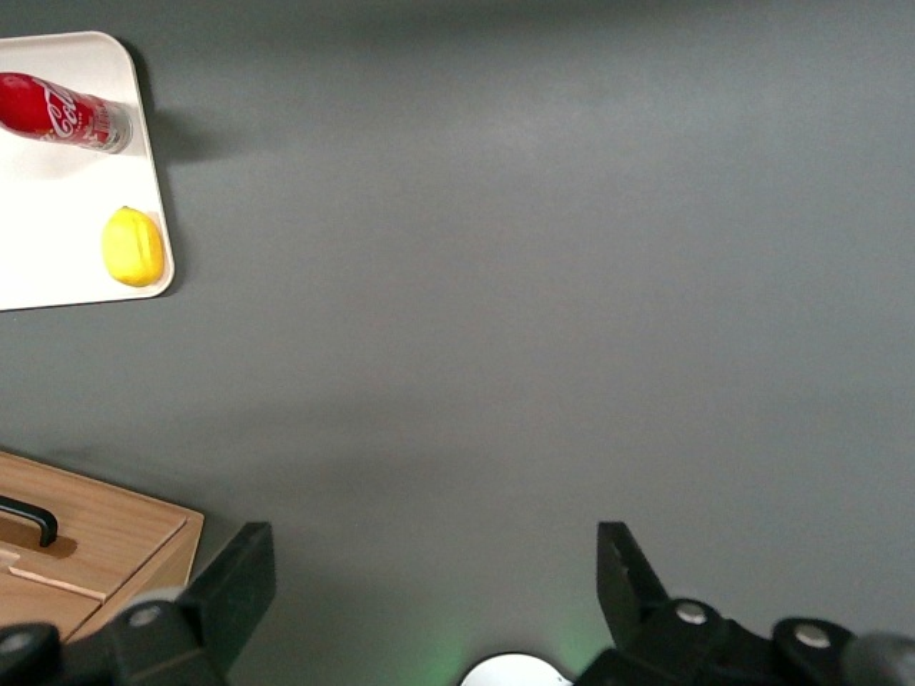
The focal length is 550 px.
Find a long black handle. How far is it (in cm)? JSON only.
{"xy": [33, 513], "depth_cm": 54.0}
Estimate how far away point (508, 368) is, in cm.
63.4
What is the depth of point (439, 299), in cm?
61.6
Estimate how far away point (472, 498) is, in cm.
66.9
